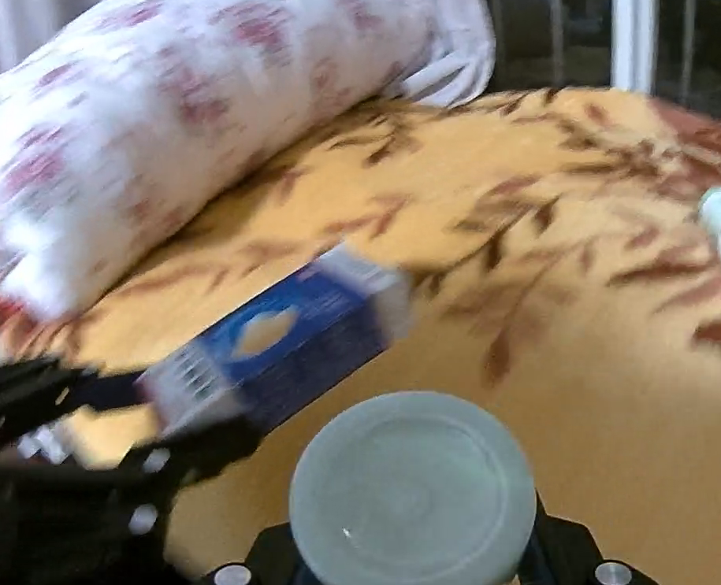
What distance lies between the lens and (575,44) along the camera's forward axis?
67.5 cm

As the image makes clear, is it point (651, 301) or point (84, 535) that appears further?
point (651, 301)

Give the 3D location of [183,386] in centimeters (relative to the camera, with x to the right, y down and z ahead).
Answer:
(-7.0, 3.4, 17.8)

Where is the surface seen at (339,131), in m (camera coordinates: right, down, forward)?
(-0.031, -0.208, 0.603)

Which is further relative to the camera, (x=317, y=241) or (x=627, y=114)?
(x=627, y=114)

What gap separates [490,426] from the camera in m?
0.092

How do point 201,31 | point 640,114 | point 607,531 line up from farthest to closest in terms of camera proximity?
point 640,114, point 201,31, point 607,531

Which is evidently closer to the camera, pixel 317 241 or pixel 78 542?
pixel 78 542

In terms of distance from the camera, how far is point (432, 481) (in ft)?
0.283

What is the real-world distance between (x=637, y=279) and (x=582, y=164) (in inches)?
7.82

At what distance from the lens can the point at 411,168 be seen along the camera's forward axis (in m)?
0.498

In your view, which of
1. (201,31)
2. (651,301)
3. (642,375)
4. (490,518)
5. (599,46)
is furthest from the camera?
(599,46)

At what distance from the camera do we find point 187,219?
47.2cm

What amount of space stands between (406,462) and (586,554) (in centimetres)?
4.0

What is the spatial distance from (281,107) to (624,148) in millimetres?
379

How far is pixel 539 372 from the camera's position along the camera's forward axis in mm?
243

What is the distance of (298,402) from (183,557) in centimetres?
12.2

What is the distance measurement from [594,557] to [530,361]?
0.187 m

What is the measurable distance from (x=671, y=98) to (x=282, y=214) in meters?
0.630

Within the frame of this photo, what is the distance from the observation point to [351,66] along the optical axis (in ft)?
1.847

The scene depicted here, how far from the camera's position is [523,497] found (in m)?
0.084

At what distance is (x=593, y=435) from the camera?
0.197 meters

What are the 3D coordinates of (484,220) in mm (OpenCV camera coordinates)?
(100, -61, 388)
